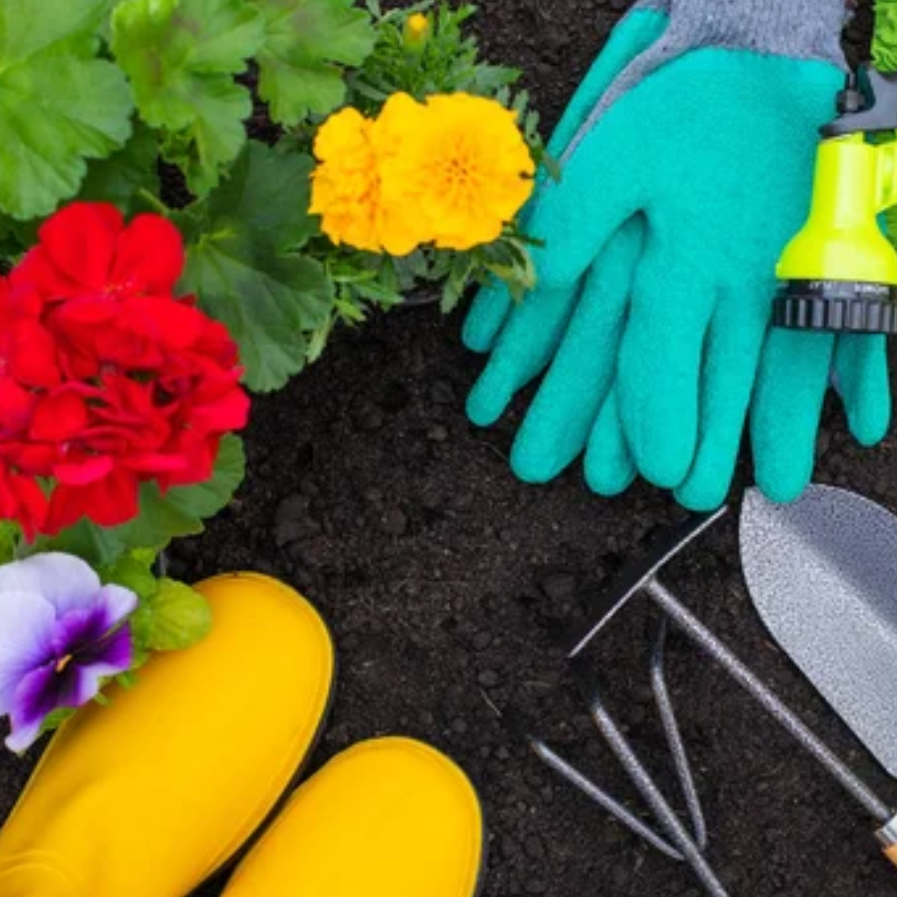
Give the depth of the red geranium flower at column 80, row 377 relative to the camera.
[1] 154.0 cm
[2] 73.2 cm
2
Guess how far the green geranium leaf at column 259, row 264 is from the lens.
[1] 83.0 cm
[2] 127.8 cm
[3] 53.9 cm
1
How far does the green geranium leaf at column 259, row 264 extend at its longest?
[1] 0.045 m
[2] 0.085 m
2
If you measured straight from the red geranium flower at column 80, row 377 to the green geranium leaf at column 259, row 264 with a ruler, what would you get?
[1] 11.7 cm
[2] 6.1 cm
1
